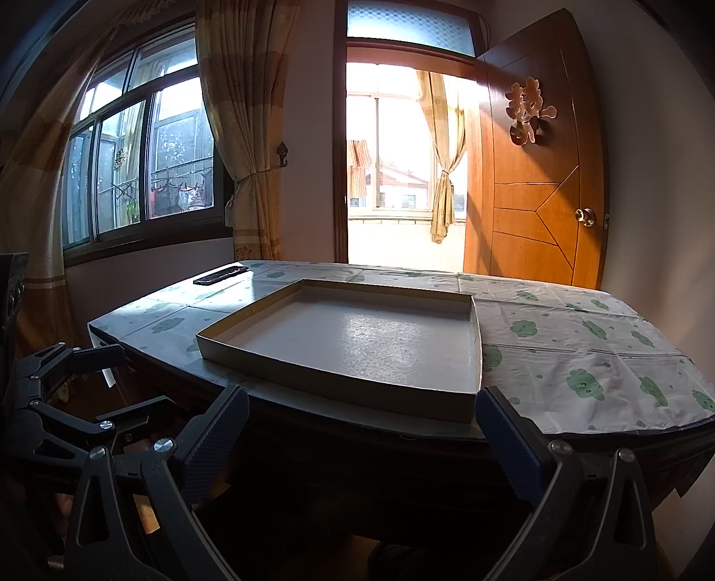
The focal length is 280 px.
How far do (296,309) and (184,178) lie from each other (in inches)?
50.37

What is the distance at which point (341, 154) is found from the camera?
1.11 m

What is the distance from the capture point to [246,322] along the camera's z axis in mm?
348

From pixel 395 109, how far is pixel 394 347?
9.424ft

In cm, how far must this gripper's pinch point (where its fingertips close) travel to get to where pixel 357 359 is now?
15.1

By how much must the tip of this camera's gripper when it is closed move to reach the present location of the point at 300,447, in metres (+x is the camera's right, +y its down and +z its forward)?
(-0.054, 0.078, 0.075)

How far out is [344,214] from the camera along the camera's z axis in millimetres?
1228

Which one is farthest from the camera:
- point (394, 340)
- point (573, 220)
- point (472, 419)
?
point (573, 220)

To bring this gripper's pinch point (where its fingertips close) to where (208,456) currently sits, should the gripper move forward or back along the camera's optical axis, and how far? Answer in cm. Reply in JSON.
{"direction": "back", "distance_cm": 6.3}

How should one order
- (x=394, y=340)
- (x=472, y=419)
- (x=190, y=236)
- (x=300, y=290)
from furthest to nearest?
(x=190, y=236) → (x=300, y=290) → (x=394, y=340) → (x=472, y=419)

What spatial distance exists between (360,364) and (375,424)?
0.09 m

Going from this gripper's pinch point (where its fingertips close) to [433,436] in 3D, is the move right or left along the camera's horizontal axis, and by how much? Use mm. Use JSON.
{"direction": "right", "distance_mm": 49}

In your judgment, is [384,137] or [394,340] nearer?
[394,340]

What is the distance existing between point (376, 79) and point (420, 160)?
1.02 meters

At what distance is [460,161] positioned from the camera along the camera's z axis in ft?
8.15

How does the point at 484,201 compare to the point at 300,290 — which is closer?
the point at 300,290

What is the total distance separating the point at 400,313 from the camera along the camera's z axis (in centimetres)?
39.1

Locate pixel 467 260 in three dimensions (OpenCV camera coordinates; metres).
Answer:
(0.625, -0.297, 1.537)

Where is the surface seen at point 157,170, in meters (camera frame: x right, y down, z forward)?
(-1.127, -0.762, 1.037)

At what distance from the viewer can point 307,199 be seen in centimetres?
116.1

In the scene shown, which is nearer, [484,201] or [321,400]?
[321,400]

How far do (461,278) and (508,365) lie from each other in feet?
1.22

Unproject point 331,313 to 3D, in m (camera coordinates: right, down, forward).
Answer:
(-0.046, 0.005, 0.394)

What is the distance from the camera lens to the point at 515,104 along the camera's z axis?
0.78 m

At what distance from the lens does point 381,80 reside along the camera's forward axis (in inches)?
81.29

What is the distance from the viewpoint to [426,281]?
0.58 meters

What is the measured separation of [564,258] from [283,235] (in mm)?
1183
